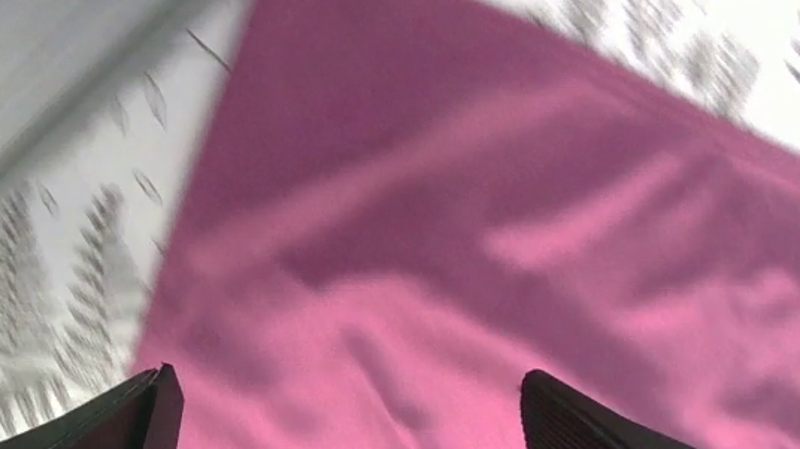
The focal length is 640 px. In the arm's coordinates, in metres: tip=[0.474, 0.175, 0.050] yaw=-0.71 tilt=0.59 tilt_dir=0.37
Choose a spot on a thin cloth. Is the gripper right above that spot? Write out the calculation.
Thin cloth: at (472, 215)
Where the gripper would land: (311, 322)
Offset right in the image: about 0.047 m
Offset up in the image: about 0.028 m
Image right, in the arm's axes = (cos(yaw), sin(yaw)) = (cos(-0.71), sin(-0.71)) = (0.758, -0.652)
Image up, in the arm's axes = (-sin(yaw), cos(yaw)) = (0.652, 0.758)
Move = offset right * image right + offset up * image up = 0.047 * (0.758, -0.652) + 0.028 * (0.652, 0.758) = (0.054, -0.009) m
Goal = tip + move = (0.474, 0.175) + (0.054, -0.009) = (0.528, 0.166) m
Distance to move = sqrt(0.054^2 + (-0.009)^2) = 0.055 m
Lined up (within 0.02 m)? 0.055 >= 0.02, so no
